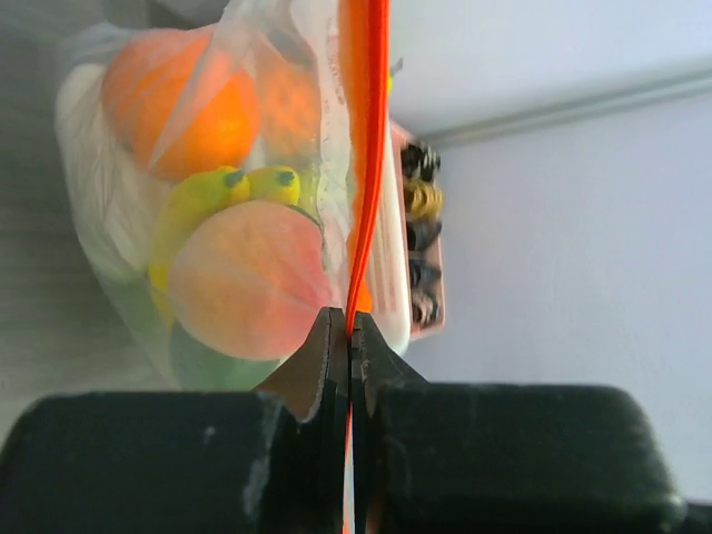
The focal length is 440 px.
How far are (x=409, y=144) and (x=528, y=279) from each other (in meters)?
0.287

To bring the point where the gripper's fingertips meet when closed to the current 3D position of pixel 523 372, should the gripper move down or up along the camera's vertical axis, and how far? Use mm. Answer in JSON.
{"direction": "down", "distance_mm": 147}

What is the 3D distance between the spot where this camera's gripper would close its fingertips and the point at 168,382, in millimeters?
258

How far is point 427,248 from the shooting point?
29.38 inches

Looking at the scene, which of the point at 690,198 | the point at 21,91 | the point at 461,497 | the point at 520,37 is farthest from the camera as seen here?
the point at 690,198

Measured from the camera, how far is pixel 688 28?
49.1 cm

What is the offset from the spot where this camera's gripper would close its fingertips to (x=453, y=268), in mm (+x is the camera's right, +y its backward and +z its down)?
(169, -604, -20)

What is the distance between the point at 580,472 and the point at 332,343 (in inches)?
3.36

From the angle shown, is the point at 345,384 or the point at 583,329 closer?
the point at 345,384

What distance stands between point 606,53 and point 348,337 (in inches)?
23.69

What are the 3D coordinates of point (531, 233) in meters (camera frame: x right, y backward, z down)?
(0.278, -0.696, -0.058)

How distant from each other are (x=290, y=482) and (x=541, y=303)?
709mm

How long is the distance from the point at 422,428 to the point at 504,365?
73.5 cm

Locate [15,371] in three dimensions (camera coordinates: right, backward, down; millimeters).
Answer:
(-208, -263, 62)

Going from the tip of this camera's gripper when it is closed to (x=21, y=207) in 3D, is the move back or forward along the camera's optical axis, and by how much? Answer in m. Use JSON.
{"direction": "forward", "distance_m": 0.124}

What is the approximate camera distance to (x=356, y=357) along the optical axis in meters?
0.102

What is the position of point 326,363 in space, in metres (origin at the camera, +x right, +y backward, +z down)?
(-0.007, -0.098, 0.021)

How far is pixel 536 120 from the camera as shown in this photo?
681 mm

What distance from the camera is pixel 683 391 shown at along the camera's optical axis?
60.0 cm

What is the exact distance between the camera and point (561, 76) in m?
0.594

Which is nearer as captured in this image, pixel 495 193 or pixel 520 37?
pixel 520 37

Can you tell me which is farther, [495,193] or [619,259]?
[495,193]

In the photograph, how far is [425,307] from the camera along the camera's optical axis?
681 millimetres

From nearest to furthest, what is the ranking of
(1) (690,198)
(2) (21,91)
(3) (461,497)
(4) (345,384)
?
(3) (461,497)
(4) (345,384)
(2) (21,91)
(1) (690,198)

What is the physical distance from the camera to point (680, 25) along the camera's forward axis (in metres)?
0.483

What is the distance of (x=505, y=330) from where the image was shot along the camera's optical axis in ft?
2.338

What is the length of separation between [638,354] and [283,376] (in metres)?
0.689
